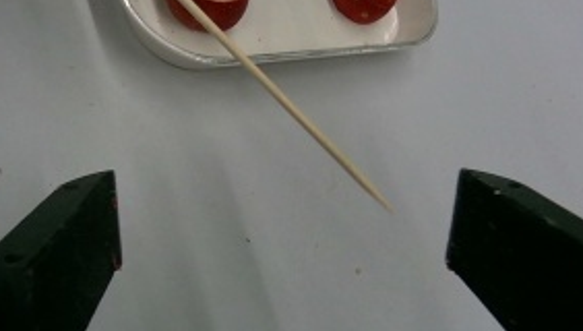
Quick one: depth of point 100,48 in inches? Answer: approximately 5.7 in
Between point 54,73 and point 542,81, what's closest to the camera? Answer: point 54,73
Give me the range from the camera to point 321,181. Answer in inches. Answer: approximately 7.0 in
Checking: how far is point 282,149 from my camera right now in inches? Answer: approximately 6.7 in
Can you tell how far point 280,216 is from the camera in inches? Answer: approximately 6.4 in
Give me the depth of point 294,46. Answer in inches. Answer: approximately 7.3 in
